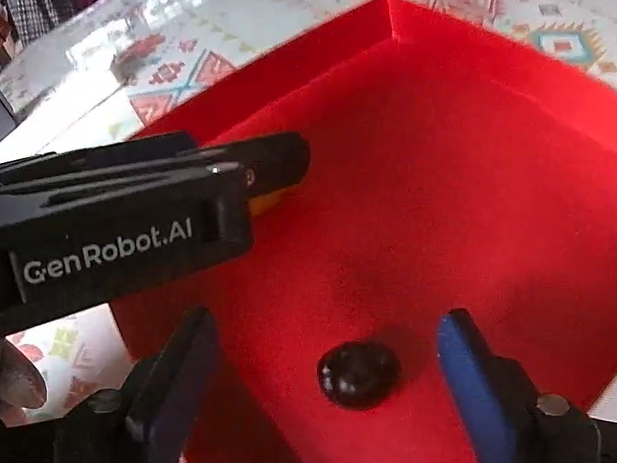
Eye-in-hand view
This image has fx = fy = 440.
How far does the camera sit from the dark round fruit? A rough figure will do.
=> 0.13 m
